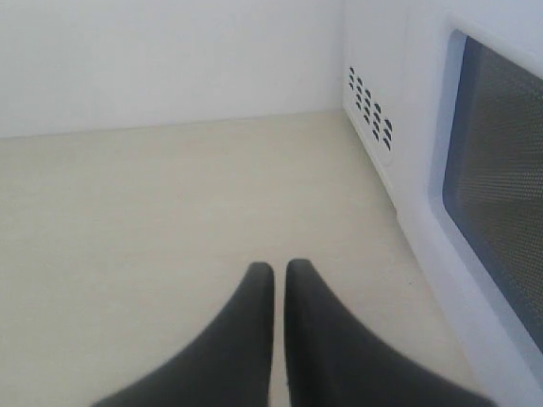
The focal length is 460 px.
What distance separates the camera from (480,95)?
284 millimetres

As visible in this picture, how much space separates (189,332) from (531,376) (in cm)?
22.5

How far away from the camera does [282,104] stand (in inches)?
25.68

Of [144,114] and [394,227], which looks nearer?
[394,227]

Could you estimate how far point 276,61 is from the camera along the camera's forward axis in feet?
2.010

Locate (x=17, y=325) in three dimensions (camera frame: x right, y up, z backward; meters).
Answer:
(-0.195, -0.093, -0.368)

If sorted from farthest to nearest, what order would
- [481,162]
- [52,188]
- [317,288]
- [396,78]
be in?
[52,188]
[396,78]
[481,162]
[317,288]

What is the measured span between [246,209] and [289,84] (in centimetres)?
23.2

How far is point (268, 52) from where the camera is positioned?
60.4 centimetres

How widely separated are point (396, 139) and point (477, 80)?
14.2 cm

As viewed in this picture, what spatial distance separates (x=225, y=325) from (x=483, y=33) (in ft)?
0.766

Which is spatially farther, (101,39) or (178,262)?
(101,39)

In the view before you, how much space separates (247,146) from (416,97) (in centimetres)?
28.8

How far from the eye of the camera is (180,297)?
1.262 ft

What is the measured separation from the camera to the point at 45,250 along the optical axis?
44.2 cm

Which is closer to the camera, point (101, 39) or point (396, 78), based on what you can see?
point (396, 78)

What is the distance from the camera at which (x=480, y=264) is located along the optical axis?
297 mm

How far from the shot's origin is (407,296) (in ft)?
1.228

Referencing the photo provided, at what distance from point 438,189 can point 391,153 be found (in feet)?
0.339

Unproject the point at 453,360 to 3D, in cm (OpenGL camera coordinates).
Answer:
(12.5, -10.8, -32.4)

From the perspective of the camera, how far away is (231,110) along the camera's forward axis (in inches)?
25.56

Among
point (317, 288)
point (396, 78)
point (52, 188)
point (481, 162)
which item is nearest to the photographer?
point (317, 288)

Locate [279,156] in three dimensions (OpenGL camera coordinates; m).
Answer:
(0.011, 0.059, -0.579)
